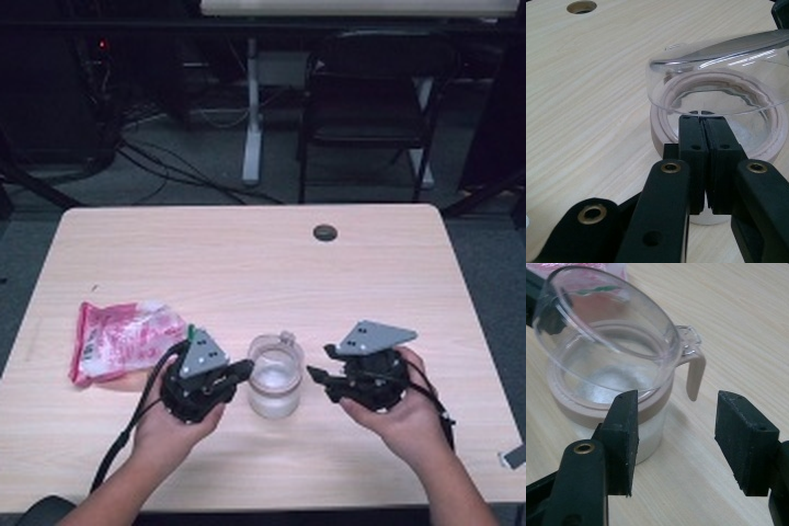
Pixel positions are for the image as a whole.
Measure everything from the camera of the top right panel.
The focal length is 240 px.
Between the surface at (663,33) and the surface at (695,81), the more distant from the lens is the surface at (663,33).
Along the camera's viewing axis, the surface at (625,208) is 0.069m out.
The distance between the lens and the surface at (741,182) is 0.068m.
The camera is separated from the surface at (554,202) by 0.208m.
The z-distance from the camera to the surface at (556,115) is 0.268m.
